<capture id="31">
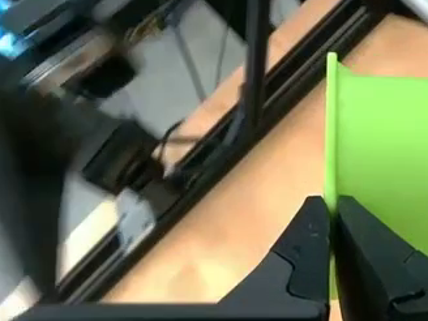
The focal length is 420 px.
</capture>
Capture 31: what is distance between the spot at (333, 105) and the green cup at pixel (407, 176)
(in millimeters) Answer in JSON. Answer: {"estimate_mm": 28}
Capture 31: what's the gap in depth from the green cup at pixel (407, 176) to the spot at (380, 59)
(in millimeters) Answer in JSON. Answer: {"estimate_mm": 350}
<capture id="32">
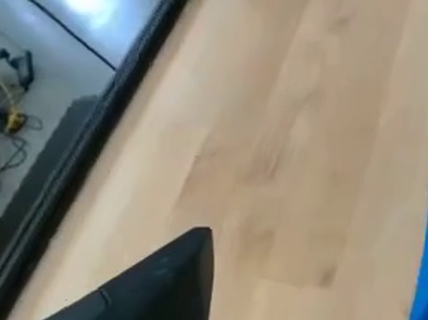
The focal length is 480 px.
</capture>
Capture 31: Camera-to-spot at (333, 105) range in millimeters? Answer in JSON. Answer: {"estimate_mm": 114}
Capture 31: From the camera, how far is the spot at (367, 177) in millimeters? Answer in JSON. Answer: {"estimate_mm": 106}
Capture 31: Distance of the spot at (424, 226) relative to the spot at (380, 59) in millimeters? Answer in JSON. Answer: {"estimate_mm": 398}
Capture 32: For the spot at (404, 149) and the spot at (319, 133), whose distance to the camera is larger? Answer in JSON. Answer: {"estimate": "spot at (319, 133)"}
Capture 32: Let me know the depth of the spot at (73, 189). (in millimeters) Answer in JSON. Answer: {"estimate_mm": 441}
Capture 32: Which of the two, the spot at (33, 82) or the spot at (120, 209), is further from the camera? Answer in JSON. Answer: {"estimate": "spot at (33, 82)"}
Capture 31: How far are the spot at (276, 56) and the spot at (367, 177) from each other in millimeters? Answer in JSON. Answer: {"estimate_mm": 514}
